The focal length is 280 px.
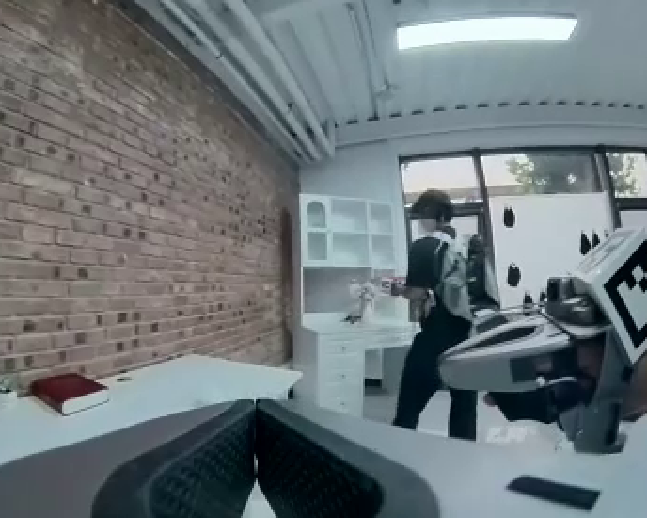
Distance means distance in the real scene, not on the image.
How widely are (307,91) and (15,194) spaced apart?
2.459 m

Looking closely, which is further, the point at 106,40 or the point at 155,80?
the point at 155,80

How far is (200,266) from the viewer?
57.01 inches

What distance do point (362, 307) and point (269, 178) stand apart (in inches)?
57.10

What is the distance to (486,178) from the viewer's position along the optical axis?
3167mm

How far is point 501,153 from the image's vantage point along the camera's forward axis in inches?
123.65

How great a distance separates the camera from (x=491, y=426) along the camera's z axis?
6.609ft

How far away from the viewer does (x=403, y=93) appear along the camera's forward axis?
269.5 centimetres

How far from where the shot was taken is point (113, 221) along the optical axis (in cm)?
90.5

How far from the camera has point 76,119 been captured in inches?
28.40

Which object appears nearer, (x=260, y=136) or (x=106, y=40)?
(x=106, y=40)

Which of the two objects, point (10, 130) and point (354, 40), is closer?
point (10, 130)

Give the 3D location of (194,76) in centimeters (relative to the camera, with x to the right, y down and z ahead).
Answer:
(-71.9, -112.3, 143.2)

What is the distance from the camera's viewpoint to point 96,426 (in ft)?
1.611

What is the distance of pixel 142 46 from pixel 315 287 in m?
2.620

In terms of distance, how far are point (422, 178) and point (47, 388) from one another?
362.2cm

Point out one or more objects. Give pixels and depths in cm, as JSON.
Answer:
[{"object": "desk", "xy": [125, 400], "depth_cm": 67.0}]

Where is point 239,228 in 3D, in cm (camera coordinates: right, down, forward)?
(-57.1, -21.3, 189.7)
